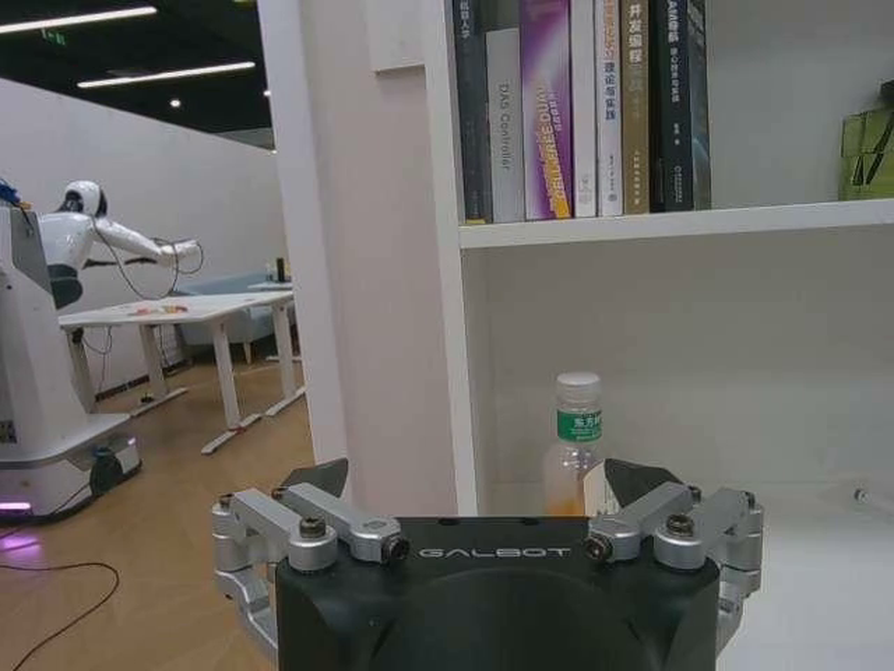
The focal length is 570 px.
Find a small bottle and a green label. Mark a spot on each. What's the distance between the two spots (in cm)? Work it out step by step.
Small bottle: pixel (576, 455), depth: about 50.9 cm
Green label: pixel (579, 427), depth: about 50.4 cm
Difference in the image plane: about 2.6 cm
Depth difference = 50.9 - 50.4 = 0.5 cm
Straight-line distance = sqrt(difference in the image plane^2 + depth difference^2) = sqrt(2.6^2 + 0.5^2) = 2.6 cm
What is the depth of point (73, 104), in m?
3.669
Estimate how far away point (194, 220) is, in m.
4.583
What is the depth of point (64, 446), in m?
2.254
